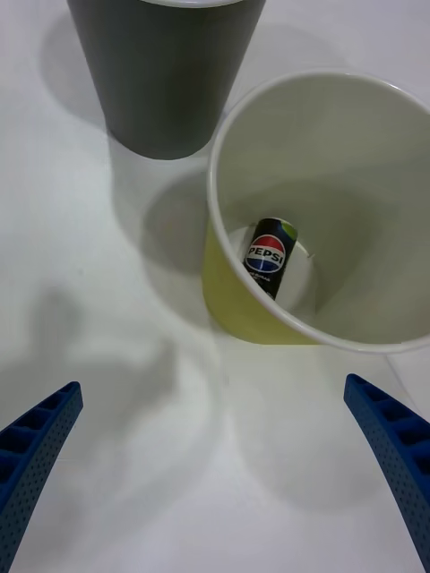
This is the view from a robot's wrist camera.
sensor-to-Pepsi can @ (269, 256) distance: 39.6 centimetres.
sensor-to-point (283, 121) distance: 28.2 centimetres.
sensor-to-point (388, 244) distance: 33.6 centimetres.
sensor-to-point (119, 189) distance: 44.8 centimetres.
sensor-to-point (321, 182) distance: 36.0 centimetres.
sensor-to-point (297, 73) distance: 24.8 centimetres.
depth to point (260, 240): 40.7 centimetres.
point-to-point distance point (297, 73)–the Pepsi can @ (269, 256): 18.8 centimetres.
